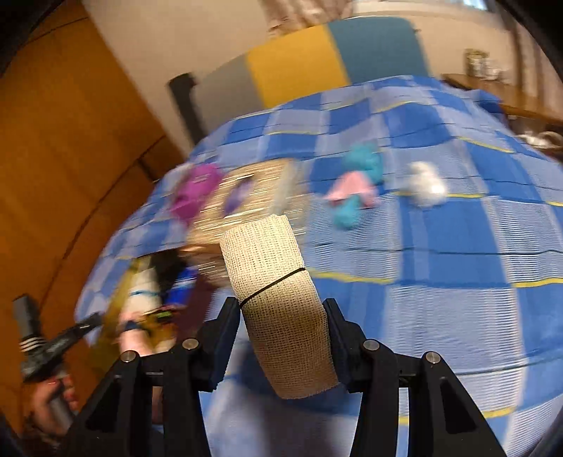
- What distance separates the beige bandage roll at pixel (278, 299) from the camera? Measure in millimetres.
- 113 mm
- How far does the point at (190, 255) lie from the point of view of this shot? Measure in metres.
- 0.240 m
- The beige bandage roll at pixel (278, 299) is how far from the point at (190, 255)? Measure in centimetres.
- 16.6 cm
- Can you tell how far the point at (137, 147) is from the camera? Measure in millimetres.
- 1075 mm
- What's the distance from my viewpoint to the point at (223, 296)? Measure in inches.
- 11.8 in
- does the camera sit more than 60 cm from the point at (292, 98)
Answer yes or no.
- yes
